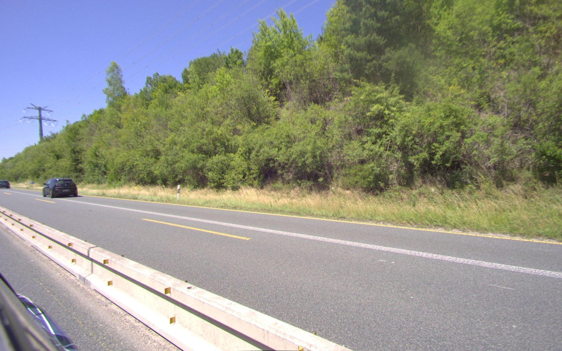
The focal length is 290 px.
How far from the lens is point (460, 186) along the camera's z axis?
11081 millimetres

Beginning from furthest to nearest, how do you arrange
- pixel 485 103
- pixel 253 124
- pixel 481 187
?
pixel 253 124 → pixel 485 103 → pixel 481 187

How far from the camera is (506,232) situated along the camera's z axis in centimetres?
729

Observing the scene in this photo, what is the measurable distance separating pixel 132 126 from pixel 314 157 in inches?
1170

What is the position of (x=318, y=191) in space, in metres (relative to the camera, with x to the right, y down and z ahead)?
(2.07, 0.83, 14.66)

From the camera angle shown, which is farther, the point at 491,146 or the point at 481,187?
the point at 491,146

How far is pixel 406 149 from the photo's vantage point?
13347 millimetres

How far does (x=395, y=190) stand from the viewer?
12.4m

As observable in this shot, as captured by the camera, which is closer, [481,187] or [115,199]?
[481,187]

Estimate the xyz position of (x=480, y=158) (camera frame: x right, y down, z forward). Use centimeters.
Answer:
(768, -57, 1102)

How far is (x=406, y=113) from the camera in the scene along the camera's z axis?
13459 millimetres

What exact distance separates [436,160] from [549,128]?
3.62 metres

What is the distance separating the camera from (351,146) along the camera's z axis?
13861mm

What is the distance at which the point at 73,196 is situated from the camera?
73.2 ft

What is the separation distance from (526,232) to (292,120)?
14.4 metres

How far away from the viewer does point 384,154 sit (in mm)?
12609

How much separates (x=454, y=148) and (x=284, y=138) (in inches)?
306

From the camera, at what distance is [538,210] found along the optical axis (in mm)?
8046

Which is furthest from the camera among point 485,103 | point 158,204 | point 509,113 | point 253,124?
point 253,124

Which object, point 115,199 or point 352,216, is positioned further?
point 115,199

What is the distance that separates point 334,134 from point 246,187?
648 cm

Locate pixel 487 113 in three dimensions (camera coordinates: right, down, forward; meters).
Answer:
(9.43, -2.65, 13.05)

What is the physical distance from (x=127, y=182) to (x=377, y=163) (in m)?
26.2
